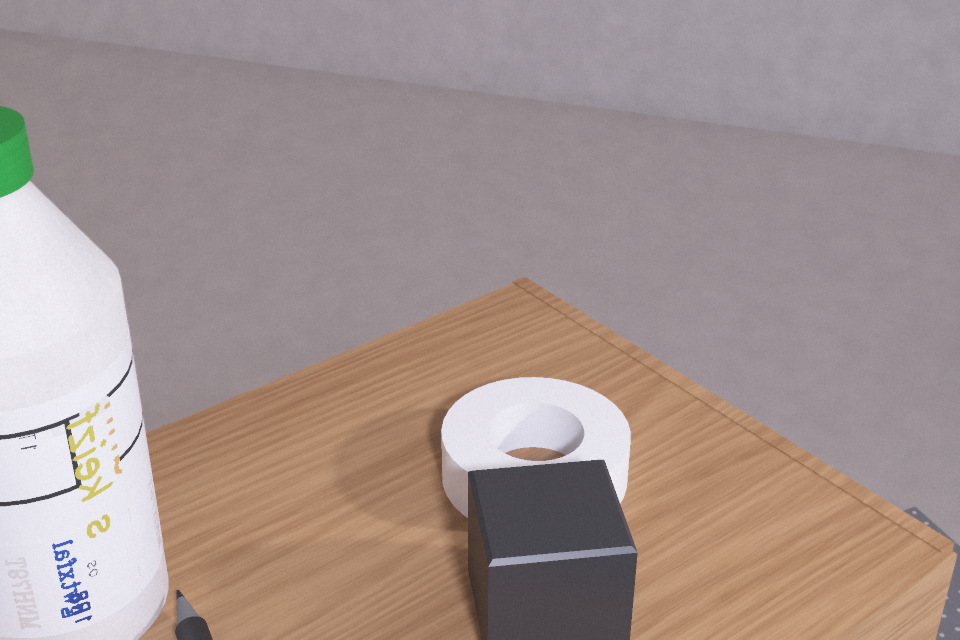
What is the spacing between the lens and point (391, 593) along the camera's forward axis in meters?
0.41

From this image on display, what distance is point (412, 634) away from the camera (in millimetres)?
393

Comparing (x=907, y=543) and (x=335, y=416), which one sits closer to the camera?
(x=907, y=543)

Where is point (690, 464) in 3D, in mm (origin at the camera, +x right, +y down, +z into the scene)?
(72, 49, 461)

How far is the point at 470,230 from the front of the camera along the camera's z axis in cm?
311.4

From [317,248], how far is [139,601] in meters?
2.68

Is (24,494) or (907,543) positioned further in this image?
(907,543)

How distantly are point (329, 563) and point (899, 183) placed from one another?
10.280ft

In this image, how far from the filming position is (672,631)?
395 millimetres

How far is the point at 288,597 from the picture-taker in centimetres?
40.6

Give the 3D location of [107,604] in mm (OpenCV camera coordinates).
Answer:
(-104, 79, 376)

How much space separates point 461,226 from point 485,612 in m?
2.77

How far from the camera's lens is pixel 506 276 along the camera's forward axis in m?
2.94

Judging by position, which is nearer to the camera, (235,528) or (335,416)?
(235,528)

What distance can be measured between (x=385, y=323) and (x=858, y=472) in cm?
98.5

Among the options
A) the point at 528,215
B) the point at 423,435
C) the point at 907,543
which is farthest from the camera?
the point at 528,215

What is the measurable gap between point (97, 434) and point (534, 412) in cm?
16.2

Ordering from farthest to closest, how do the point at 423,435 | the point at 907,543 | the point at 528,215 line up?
the point at 528,215 > the point at 423,435 > the point at 907,543

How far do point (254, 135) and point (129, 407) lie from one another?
3268mm

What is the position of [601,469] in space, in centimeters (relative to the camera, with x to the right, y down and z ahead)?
(3.5, 4.4, 39.3)

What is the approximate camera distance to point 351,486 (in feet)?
1.48

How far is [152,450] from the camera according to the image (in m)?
0.47

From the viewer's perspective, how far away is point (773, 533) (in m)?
0.43
